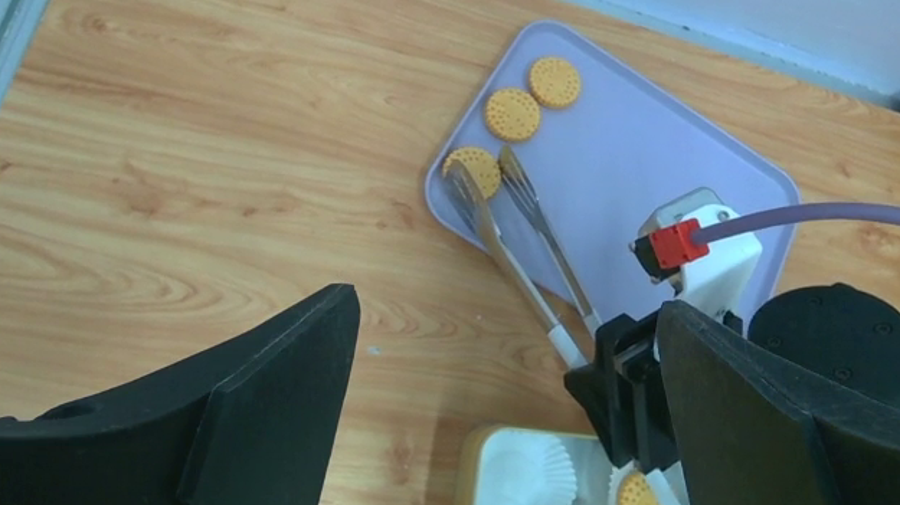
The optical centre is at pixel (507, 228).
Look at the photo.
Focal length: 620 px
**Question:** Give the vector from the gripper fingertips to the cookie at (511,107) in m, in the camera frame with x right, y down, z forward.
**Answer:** [0.004, -0.120, 0.374]

